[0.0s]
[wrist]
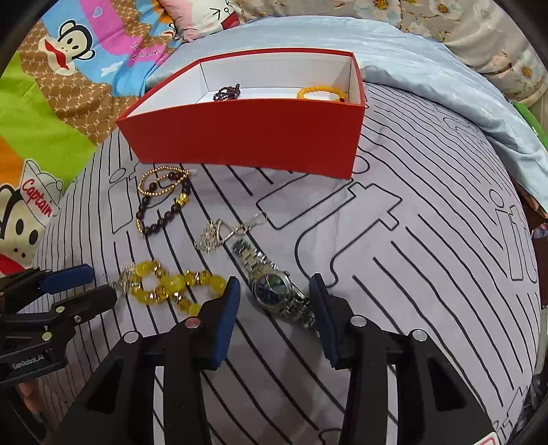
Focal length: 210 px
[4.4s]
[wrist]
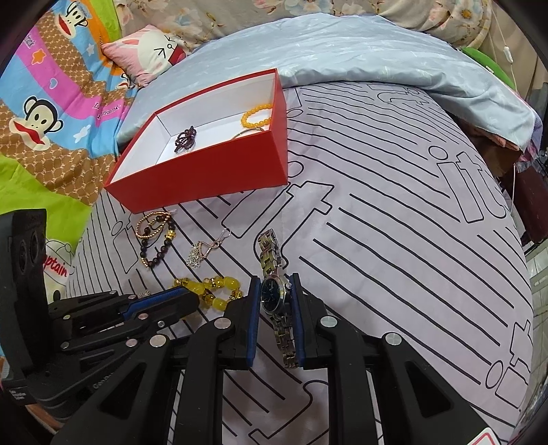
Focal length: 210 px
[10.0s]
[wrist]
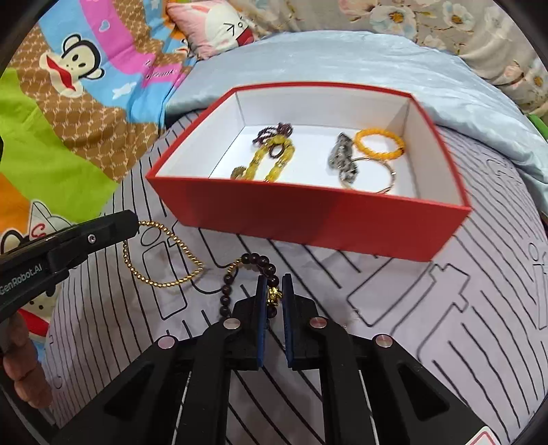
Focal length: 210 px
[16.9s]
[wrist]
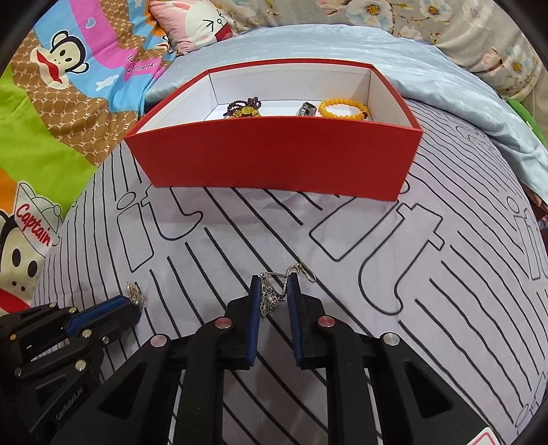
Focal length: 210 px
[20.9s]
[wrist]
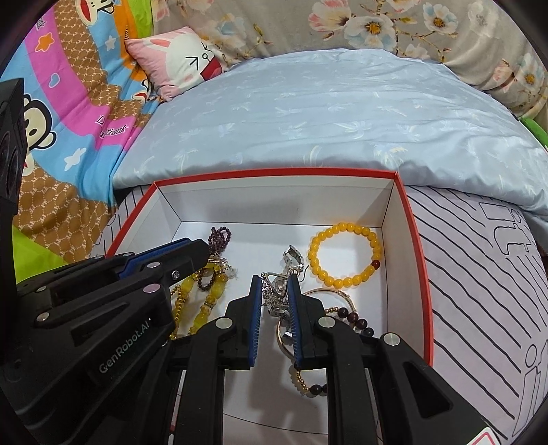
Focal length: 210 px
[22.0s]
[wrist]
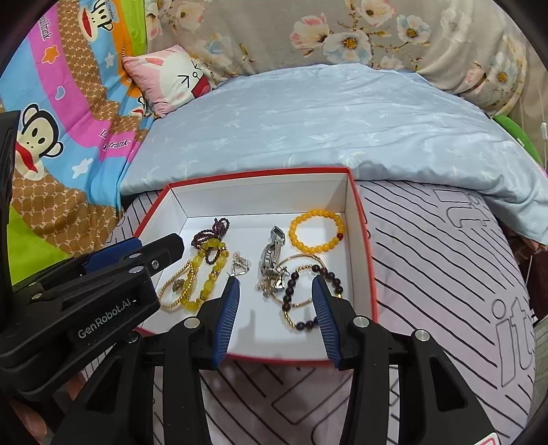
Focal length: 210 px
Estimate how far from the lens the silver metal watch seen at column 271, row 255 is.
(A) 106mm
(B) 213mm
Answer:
(B)
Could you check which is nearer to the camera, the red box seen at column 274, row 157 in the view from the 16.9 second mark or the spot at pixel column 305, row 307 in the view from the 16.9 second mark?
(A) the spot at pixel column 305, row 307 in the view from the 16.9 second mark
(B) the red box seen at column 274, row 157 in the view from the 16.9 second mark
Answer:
(A)
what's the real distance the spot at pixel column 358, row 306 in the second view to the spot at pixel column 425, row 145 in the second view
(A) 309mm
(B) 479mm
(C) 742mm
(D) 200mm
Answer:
(D)
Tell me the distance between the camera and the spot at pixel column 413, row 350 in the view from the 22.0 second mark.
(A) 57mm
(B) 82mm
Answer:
(A)
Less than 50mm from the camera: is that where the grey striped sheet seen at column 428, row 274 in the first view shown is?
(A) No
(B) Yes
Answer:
(A)
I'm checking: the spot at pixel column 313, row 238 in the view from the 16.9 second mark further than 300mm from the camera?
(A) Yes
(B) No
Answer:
(B)
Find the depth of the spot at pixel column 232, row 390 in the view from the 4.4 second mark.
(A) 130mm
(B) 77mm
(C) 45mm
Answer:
(A)
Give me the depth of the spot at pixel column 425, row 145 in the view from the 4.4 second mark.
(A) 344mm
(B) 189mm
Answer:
(B)
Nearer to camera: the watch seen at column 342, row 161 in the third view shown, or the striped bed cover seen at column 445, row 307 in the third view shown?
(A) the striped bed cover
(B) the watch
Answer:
(A)
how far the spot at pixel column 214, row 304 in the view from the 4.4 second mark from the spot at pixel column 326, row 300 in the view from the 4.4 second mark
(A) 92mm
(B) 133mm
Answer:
(A)
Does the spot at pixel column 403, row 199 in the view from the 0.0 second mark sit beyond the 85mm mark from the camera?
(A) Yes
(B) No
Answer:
(A)
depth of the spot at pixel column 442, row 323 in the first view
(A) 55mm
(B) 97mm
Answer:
(B)
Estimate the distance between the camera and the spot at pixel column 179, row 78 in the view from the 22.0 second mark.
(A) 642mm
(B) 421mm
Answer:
(A)
